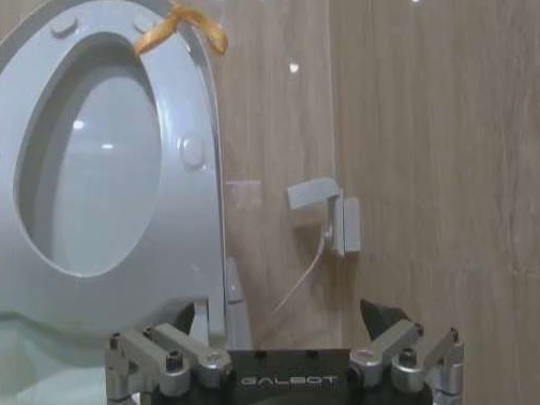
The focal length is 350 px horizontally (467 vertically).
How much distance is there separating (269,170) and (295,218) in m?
0.103

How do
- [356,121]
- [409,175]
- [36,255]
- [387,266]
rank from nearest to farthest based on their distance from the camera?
[36,255], [409,175], [387,266], [356,121]

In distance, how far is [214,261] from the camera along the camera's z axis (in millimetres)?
479

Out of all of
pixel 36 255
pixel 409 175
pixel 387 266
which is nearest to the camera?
pixel 36 255

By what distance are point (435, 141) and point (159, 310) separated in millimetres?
412

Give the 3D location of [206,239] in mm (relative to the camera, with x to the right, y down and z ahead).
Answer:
(-89, 38, 478)

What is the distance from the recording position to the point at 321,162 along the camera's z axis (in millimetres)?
828

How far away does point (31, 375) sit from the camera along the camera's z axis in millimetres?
464

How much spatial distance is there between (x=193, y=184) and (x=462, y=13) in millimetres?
372

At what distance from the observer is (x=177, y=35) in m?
0.575

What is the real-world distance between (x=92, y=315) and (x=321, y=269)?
491 millimetres

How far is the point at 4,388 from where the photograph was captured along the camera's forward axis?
45.7 cm

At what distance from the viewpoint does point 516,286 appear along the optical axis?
334 mm

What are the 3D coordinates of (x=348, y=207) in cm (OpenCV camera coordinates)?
(16.8, 0.8, 74.8)

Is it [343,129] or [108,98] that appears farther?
[343,129]

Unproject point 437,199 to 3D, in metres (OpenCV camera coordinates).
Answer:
(0.222, -0.003, 0.460)

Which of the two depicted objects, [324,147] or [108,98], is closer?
[108,98]

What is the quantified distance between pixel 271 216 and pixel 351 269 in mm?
203

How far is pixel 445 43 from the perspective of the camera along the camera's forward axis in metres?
0.433

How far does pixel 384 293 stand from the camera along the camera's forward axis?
2.061 feet

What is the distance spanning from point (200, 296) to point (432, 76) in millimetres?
384

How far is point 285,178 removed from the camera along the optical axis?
32.19 inches

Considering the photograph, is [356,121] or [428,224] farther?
[356,121]
